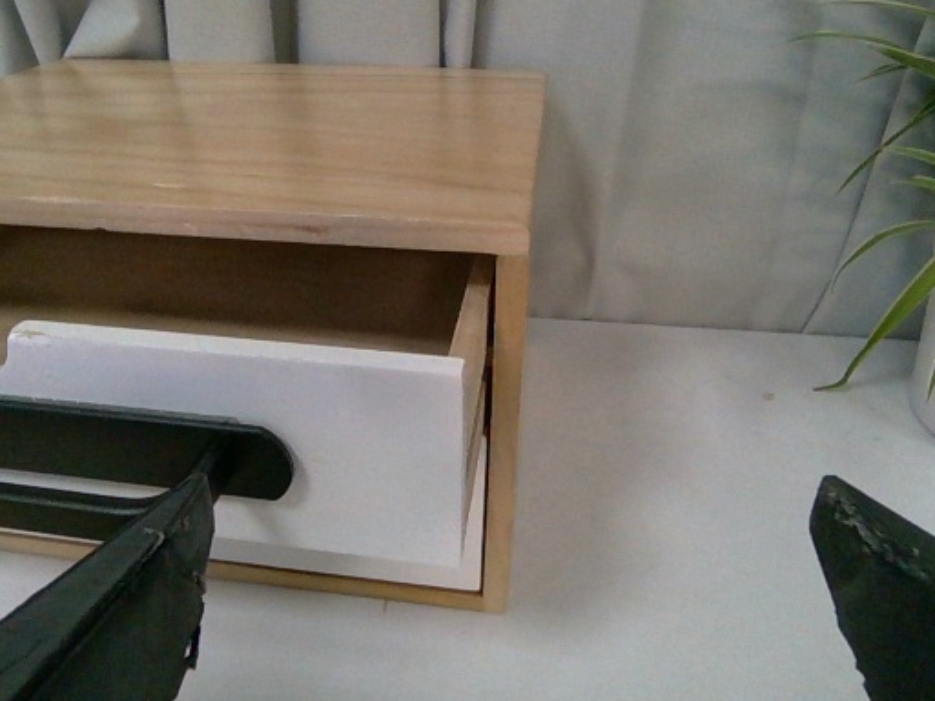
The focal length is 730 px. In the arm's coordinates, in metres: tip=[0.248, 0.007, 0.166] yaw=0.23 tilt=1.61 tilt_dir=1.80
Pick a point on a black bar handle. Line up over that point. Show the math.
Black bar handle: pixel (57, 439)
Where the gripper would land: below the picture
Error right in the picture ≈ -0.129 m
Error up in the picture ≈ 0.106 m
Picture right, in the arm's axes = (cos(yaw), sin(yaw)) = (cos(0.23), sin(0.23)) = (0.974, 0.228)
Picture up, in the arm's axes = (-sin(yaw), cos(yaw)) = (-0.228, 0.974)
Move = error right × picture right + error up × picture up = -0.129 × (0.974, 0.228) + 0.106 × (-0.228, 0.974) = (-0.150, 0.074) m
New position = tip + move = (0.248, 0.007) + (-0.150, 0.074) = (0.098, 0.081) m
Distance to move = √((-0.150)² + 0.074²) = 0.167 m
Already lined up (within 0.02 m)? 0.167 ≥ 0.02, so no
